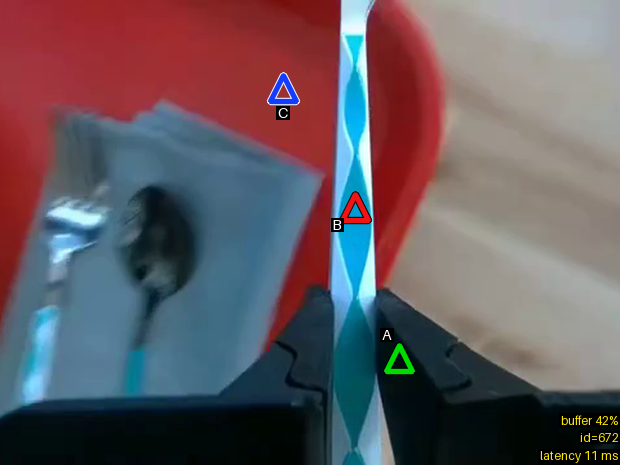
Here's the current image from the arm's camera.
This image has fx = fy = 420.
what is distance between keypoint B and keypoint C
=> About 10.9 centimeters.
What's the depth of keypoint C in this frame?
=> About 19.7 centimeters.
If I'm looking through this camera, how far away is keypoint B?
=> About 10.9 centimeters.
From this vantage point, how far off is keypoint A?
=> About 7.6 centimeters.
